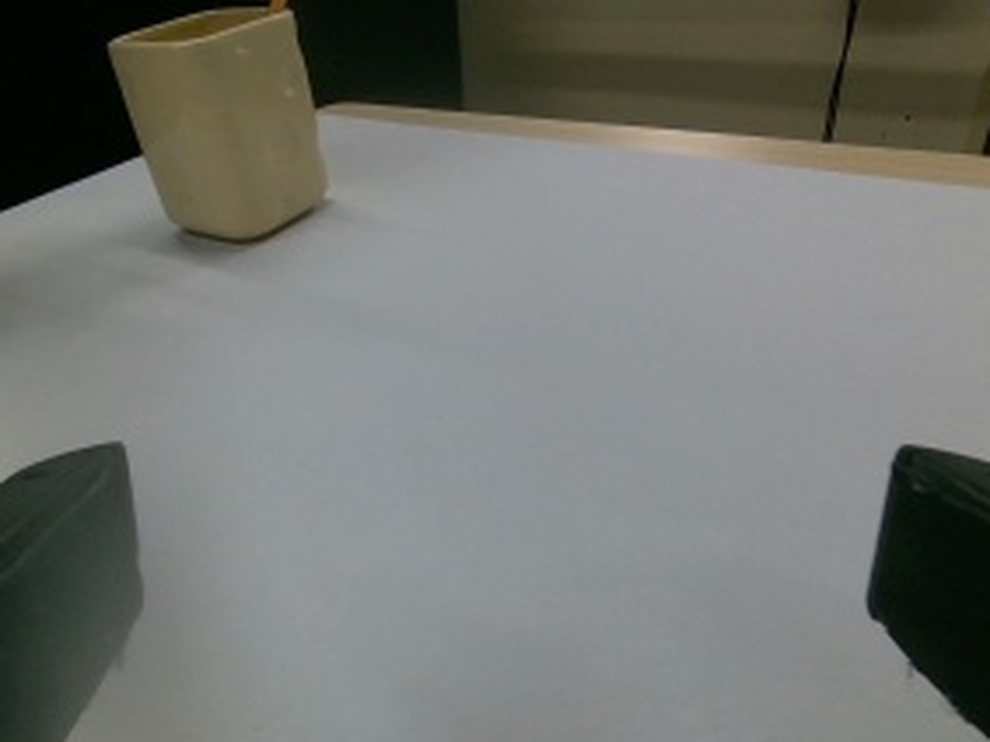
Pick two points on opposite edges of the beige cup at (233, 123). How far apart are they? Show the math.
Real span ≈ 10.1 cm
Edge pixels: (140, 150), (311, 101)
Span in pixels = √((311 - 140)² + (150 - 101)²) = 178 px
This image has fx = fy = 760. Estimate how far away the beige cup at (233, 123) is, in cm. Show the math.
Depth = focal length · real span / span in pixels = 760 · 10.1 / 178 = 43.1 cm
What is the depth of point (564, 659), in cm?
19.0
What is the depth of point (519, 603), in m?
0.206
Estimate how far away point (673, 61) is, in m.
1.453
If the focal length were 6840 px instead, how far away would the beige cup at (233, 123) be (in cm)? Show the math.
Depth = focal length · real span / span in pixels = 6840 · 10.1 / 178 = 388.1 cm
